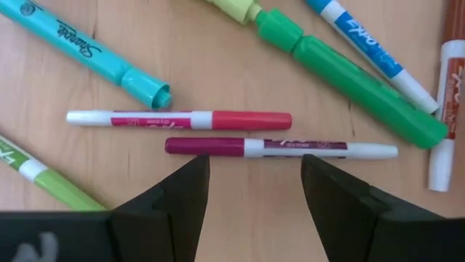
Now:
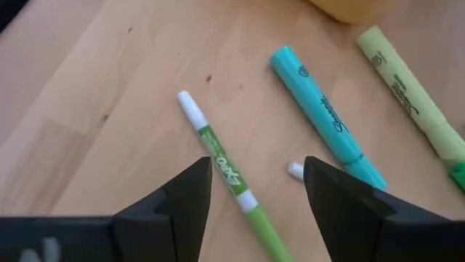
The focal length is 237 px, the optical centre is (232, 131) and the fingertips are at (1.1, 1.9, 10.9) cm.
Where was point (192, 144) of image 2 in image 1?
out of view
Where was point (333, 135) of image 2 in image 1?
[87, 63]
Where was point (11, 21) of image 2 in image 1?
out of view
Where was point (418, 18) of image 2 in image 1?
out of view
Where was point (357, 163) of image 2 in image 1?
[124, 82]
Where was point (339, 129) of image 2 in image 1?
[89, 54]
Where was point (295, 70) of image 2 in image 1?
[16, 12]
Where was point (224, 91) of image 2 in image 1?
out of view
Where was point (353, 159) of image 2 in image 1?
[117, 78]
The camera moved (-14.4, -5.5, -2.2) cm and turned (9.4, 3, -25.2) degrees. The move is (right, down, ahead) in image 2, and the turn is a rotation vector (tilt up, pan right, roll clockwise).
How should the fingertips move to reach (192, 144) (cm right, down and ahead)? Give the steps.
Match in image 1: out of view, so can't triangulate
Estimated depth ≈ 16.9 cm
Right of the camera = (x - centre x) · depth / focal length = (192 - 232) · 16.9 / 237 = -2.9 cm
Down from the camera = (y - centre y) · depth / focal length = (144 - 131) · 16.9 / 237 = 0.9 cm
From the fingertips = (right, down, depth) - fingertips = (-2.9, 0.9, 16.9) - (1.1, 1.9, 10.9) = (-4.0, -1.0, 6.0) cm
Would the fingertips close on that exact spot? no
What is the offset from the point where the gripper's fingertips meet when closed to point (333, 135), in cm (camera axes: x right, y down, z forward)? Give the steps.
Match in image 1: (87, 63)
Lens distortion: small
Corrected for the turn = (87, 63) rotated by (-9.4, -3, 25.2) degrees = (112, 45)
Parallax in x = 112 - 333 = -221 px
Pixels from centre = 112 - 232 = -120 px
Depth = (focal length · move right - pixels from centre · move ahead) / parallax = (237 · (-14.4) - (-120) · (-2.2)) / (-221) = (-3412.8 - 264) / (-221) = -3676.8 / (-221) = 16.6 cm
Right of the camera = (x - centre x) · depth / focal length = (333 - 232) · 16.6 / 237 = 7.1 cm
Down from the camera = (y - centre y) · depth / focal length = (135 - 131) · 16.6 / 237 = 0.3 cm
From the fingertips = (right, down, depth) - fingertips = (7.1, 0.3, 16.6) - (1.1, 1.9, 10.9) = (6.0, -1.6, 5.7) cm
Would the fingertips close on that exact spot? no
